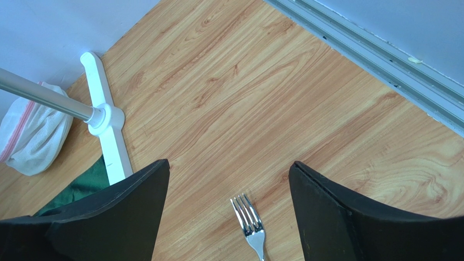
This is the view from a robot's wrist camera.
Euclidean distance to the fork from fingertips (centimeters): 14
